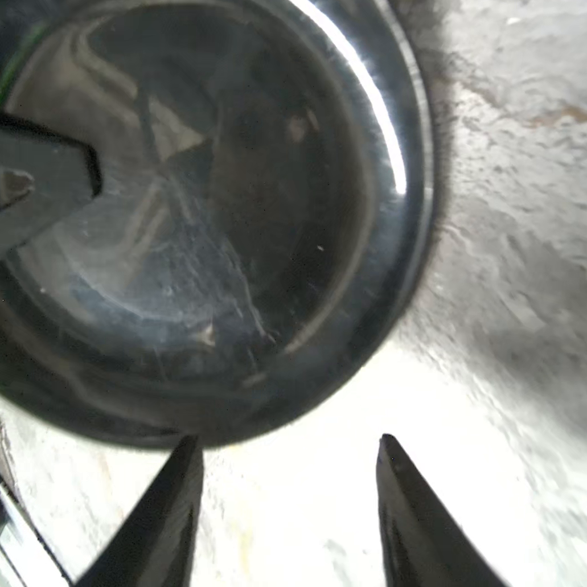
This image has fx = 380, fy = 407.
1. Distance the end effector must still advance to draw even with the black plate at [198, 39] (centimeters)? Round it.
7cm
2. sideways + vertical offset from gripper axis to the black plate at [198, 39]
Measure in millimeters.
25mm left, then 86mm up
